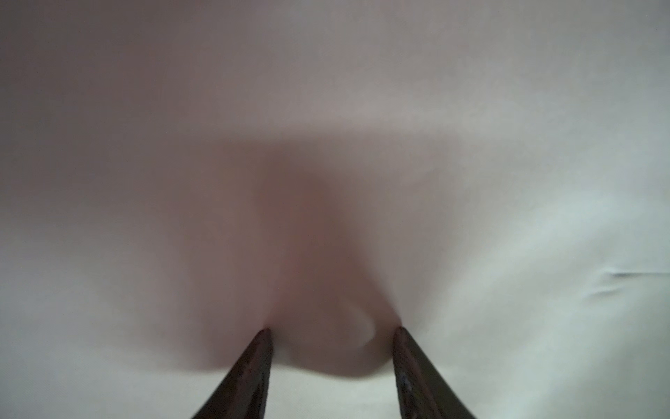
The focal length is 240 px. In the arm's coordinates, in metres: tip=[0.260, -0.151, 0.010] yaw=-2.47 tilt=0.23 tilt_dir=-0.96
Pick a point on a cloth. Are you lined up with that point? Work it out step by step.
Cloth: at (329, 170)
Going straight down, the gripper lands at: (332, 340)
Offset right in the image ≈ -0.002 m
Offset up in the image ≈ 0.064 m
Image right, in the arm's axes = (cos(yaw), sin(yaw)) = (cos(-2.47), sin(-2.47)) = (-0.783, -0.622)
Image up, in the arm's axes = (-sin(yaw), cos(yaw)) = (0.622, -0.783)
Move = offset right * image right + offset up * image up = -0.002 * (-0.783, -0.622) + 0.064 * (0.622, -0.783) = (0.041, -0.049) m
Goal = tip + move = (0.260, -0.151) + (0.041, -0.049) = (0.301, -0.200) m
Length of the move = sqrt(0.041^2 + (-0.049)^2) = 0.064 m
Lined up (within 0.02 m)? 0.064 >= 0.02, so no
